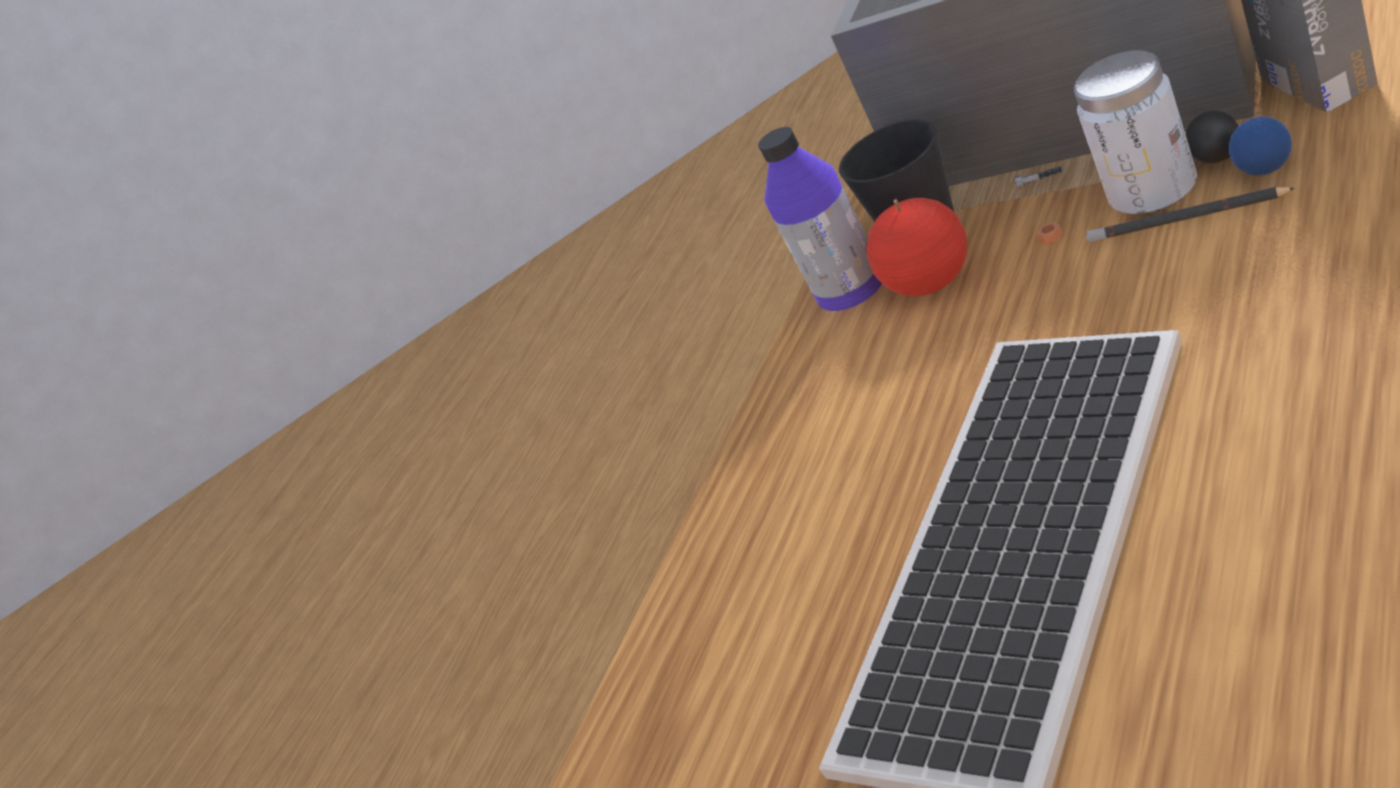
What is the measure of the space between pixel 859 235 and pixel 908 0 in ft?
0.966

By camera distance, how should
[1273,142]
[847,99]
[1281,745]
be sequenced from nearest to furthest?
1. [1281,745]
2. [1273,142]
3. [847,99]

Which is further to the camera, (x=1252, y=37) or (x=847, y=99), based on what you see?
(x=847, y=99)

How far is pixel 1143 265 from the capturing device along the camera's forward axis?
946 millimetres

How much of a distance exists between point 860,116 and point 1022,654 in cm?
274.0

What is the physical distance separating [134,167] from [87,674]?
121.0cm

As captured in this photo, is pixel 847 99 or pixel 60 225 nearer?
pixel 60 225

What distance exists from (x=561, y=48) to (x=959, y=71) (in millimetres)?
2471

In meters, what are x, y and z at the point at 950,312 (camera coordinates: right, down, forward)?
(0.197, -0.064, 1.013)

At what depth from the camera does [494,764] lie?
7.068ft

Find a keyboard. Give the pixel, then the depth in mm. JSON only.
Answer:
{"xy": [1009, 571], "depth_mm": 765}

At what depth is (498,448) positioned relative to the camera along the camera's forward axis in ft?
9.557

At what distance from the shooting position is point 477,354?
3311mm

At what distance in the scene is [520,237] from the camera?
3.556m

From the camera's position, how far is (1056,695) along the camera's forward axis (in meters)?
0.690

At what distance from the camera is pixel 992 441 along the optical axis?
855mm

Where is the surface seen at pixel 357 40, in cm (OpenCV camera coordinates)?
(-84.8, -87.5, 319.2)

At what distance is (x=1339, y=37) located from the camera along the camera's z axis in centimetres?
94.9

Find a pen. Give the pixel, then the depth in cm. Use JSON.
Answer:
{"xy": [1187, 213], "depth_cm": 95.7}
